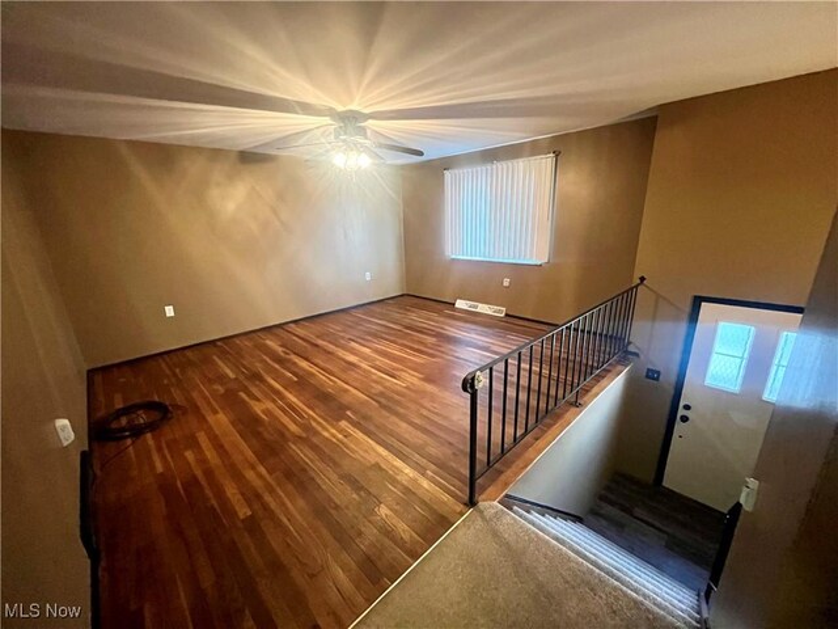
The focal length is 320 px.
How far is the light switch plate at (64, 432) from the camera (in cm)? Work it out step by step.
Edges: (58, 418), (68, 445)
Real size ≈ 16.7 cm
Apparent size = √((68 − 58)² + (445 − 418)²) = 29 px
Distance = focal length × real size ÷ apparent size = 320 × 16.7 ÷ 29 = 184.3 cm
